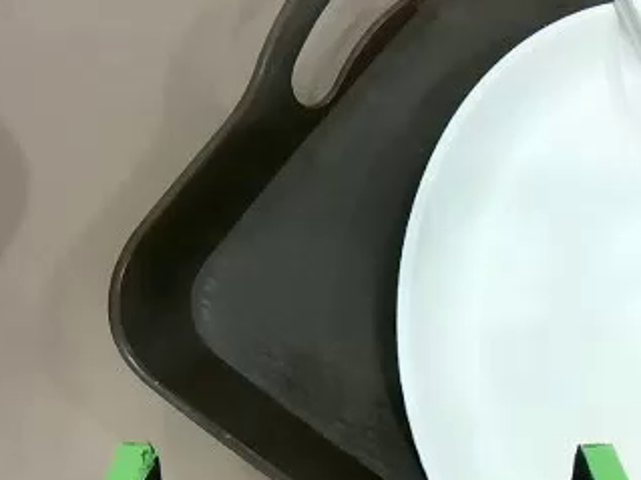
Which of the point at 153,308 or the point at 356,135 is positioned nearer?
the point at 153,308

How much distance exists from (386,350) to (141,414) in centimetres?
8.6

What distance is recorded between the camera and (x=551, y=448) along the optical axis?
0.237 metres

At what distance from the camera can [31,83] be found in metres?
0.245

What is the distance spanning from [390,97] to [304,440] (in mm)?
124

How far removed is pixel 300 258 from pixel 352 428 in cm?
6.1

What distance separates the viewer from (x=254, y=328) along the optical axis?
9.51 inches

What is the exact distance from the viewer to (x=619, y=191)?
0.255m

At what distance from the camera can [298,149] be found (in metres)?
0.253

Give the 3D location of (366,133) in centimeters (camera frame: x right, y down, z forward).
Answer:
(1.6, -3.8, 25.6)

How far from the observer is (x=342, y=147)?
0.833 ft

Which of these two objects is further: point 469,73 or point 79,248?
point 469,73

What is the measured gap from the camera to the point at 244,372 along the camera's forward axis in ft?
0.785

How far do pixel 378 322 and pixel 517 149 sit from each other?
7.7 centimetres

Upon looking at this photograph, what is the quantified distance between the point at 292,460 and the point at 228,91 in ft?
0.420

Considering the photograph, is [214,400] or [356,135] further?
[356,135]

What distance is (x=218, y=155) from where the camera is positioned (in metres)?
0.229

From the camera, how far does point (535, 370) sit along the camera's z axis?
0.789 ft

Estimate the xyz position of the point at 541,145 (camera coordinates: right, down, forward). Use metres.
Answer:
(0.078, -0.034, 0.250)

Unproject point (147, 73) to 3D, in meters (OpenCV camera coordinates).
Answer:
(-0.062, -0.059, 0.250)

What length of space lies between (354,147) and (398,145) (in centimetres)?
1.6
